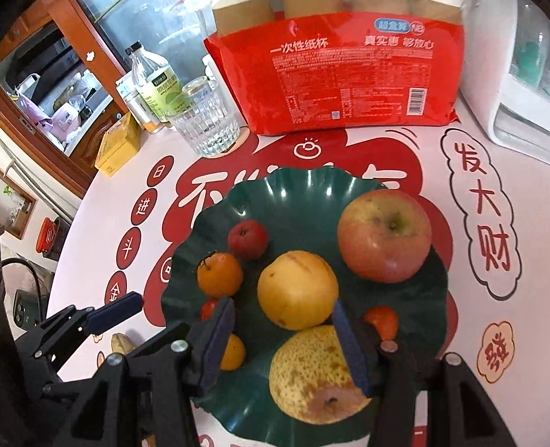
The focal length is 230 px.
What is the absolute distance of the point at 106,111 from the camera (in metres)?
1.02

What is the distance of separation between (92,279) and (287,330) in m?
0.33

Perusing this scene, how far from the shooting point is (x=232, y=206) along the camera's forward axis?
8.85 inches

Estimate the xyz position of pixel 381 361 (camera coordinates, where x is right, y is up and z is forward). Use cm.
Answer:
(3.7, -4.8, 6.4)

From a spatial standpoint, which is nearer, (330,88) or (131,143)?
(330,88)

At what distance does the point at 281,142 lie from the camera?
28.5cm

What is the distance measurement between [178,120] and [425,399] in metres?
0.40

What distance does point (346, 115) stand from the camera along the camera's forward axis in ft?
0.80

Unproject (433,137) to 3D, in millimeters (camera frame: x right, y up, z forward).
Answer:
(196, 112, 226)

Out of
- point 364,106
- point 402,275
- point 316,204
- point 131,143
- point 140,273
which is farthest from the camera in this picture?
point 131,143

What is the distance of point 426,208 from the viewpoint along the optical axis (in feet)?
0.62

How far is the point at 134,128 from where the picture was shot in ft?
1.42

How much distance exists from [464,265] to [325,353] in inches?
6.08

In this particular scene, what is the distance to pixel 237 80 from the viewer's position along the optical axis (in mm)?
218

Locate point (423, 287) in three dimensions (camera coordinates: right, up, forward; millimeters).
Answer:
(111, -46, 141)

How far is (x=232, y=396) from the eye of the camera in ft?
0.48

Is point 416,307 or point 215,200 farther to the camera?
point 215,200

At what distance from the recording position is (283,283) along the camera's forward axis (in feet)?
0.44

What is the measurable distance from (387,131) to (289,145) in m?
0.13

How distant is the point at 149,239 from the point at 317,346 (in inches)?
10.01

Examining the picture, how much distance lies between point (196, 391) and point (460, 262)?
217 millimetres

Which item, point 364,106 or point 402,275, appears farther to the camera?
point 364,106

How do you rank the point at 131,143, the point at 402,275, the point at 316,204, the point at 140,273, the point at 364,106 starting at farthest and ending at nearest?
the point at 131,143 > the point at 140,273 > the point at 364,106 > the point at 316,204 > the point at 402,275
